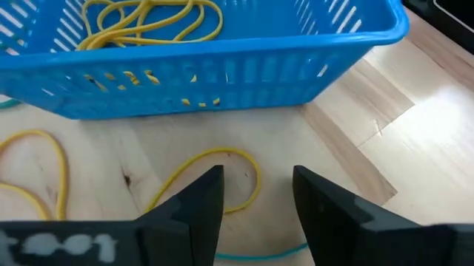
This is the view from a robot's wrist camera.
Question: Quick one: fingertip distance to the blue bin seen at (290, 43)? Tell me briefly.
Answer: About 2.4 in from the blue bin seen at (290, 43).

